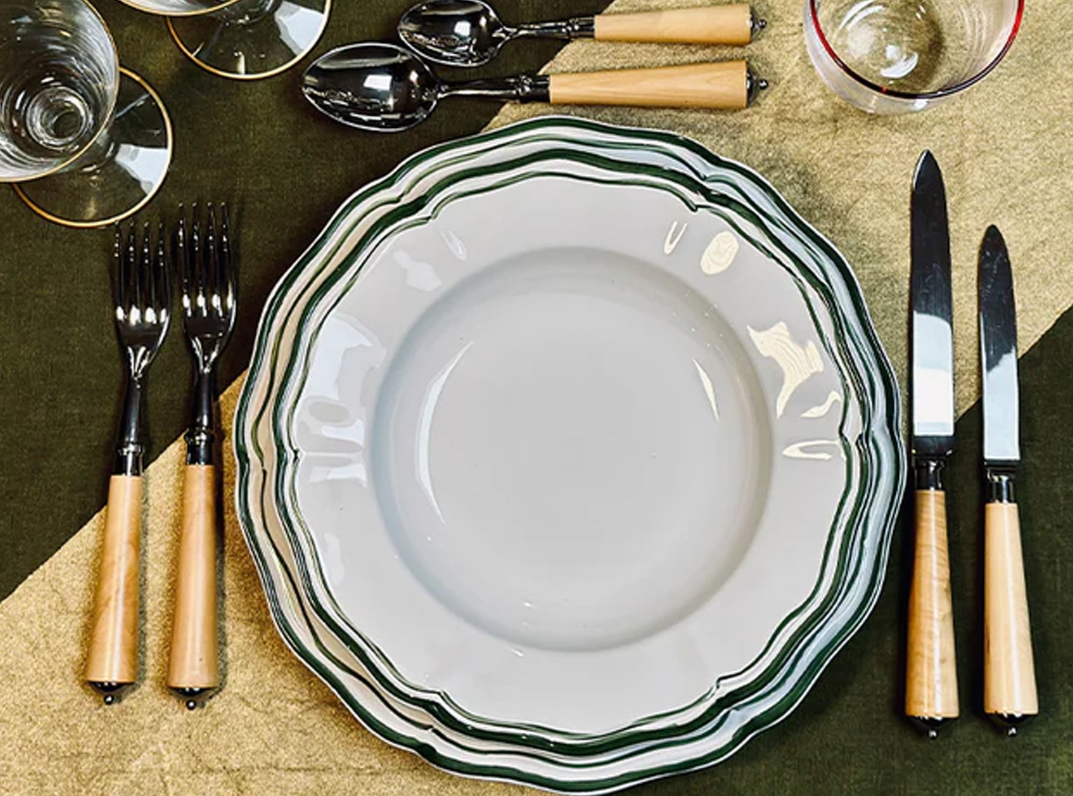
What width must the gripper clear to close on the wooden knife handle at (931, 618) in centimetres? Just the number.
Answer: 1.7
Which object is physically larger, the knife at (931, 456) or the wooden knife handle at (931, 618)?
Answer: knife
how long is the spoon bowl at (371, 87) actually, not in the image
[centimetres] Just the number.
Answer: 5.9
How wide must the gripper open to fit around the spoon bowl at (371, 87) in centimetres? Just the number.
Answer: 3.6
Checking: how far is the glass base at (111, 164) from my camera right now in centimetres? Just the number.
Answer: 79.8
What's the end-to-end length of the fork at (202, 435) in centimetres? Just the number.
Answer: 20.9
